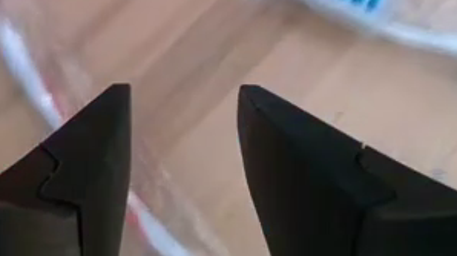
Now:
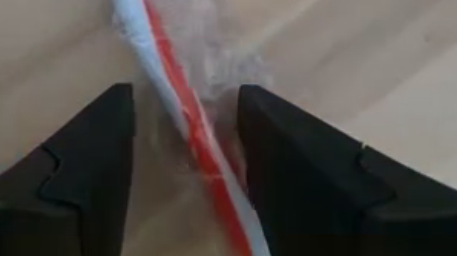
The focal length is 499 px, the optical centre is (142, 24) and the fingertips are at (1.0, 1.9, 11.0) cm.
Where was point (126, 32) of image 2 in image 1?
[34, 99]
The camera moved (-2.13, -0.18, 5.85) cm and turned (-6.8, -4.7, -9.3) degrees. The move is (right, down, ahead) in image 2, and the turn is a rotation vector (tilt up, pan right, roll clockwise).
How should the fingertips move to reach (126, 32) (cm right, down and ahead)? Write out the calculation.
In image 1: (34, 99)
Lens distortion: small
Without the rotation = (34, 99) rotated by (6.8, 4.7, 9.3) degrees = (71, 24)
Parallax in x = 71 - 126 = -55 px
Pixels from centre = 71 - 142 = -71 px
Depth = (focal length * move right - pixels from centre * move ahead) / parallax = (499 * (-2.13) - (-71) * 5.85) / (-55) = (-1062.87 - (-415.35)) / (-55) = -647.52 / (-55) = 11.8 cm
Right of the camera = (x - centre x) * depth / focal length = (126 - 142) * 11.8 / 499 = -0.4 cm
Down from the camera = (y - centre y) * depth / focal length = (32 - 24) * 11.8 / 499 = 0.2 cm
Offset = (right, down, depth) - fingertips = (-0.4, 0.2, 11.8) - (1.0, 1.9, 11.0) = (-1.4, -1.7, 0.8) cm
Between the fingers? maybe
